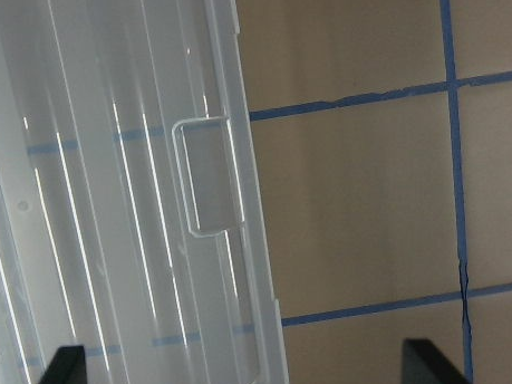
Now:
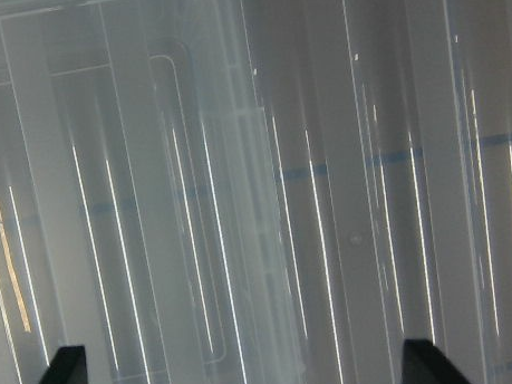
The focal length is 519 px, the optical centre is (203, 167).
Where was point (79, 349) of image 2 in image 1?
on the gripper
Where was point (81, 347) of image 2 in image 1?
on the gripper
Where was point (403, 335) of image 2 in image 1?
[79, 293]
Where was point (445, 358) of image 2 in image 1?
on the gripper
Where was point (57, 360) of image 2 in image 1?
on the gripper
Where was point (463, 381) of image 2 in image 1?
on the gripper
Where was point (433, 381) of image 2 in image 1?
on the gripper
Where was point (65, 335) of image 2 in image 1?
out of view
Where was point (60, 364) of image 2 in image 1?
on the gripper
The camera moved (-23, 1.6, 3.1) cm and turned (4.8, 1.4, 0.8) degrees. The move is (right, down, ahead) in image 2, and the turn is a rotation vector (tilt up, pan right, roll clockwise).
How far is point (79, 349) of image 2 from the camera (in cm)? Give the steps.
In image 1: it moves with the camera, so can't triangulate
Estimated depth ≈ 14.3 cm
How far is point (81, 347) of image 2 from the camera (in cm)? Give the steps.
In image 1: it moves with the camera, so can't triangulate
Estimated depth ≈ 14.2 cm
